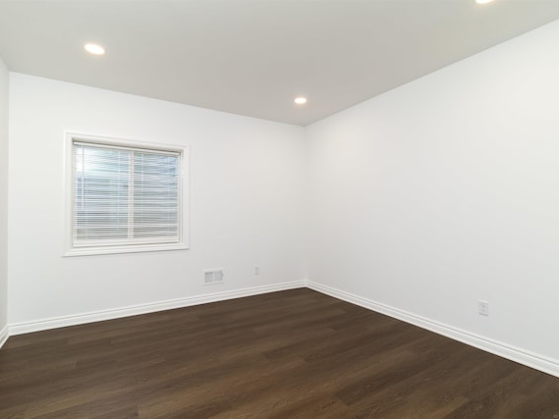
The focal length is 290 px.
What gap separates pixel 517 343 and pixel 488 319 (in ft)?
0.81

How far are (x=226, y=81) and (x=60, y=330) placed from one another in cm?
319

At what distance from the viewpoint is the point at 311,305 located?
3.83 meters

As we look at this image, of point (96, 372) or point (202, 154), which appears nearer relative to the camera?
point (96, 372)

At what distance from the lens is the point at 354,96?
144 inches

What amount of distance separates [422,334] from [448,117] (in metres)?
2.21

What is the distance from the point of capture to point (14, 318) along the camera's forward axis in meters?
2.88

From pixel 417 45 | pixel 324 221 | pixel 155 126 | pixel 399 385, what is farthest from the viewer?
pixel 324 221

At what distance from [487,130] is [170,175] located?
361 cm

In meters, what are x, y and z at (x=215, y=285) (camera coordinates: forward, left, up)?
(4.02, 0.90, -1.06)

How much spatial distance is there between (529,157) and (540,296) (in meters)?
1.12

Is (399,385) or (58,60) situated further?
(58,60)

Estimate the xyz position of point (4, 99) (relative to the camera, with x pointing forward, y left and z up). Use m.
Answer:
(2.76, 2.67, 1.07)

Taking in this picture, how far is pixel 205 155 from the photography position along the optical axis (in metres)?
3.98

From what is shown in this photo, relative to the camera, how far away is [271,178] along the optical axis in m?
4.54

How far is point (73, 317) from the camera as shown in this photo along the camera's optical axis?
313 cm

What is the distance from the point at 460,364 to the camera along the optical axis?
2350 millimetres

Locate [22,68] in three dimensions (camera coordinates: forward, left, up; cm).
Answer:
(284, 257, 141)

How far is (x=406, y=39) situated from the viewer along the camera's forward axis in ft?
8.02

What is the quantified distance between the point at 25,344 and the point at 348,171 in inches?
160

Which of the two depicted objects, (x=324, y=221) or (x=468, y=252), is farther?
(x=324, y=221)

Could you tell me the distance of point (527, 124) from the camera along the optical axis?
2.39m

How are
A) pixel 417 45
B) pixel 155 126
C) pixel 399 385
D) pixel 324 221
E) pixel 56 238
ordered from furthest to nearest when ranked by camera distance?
pixel 324 221
pixel 155 126
pixel 56 238
pixel 417 45
pixel 399 385
